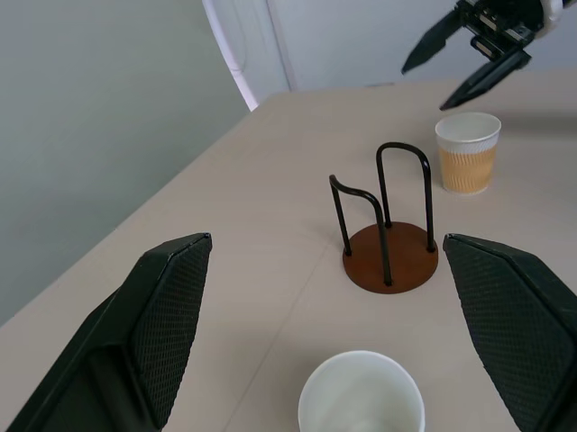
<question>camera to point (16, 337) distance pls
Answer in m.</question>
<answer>~0.470m.</answer>
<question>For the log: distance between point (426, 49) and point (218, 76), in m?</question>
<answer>~0.761m.</answer>
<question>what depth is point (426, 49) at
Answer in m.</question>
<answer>~0.338m.</answer>
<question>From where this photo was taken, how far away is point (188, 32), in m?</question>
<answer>~0.897m.</answer>
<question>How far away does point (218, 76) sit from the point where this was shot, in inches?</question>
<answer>~38.8in.</answer>
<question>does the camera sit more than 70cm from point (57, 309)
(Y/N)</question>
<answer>N.</answer>
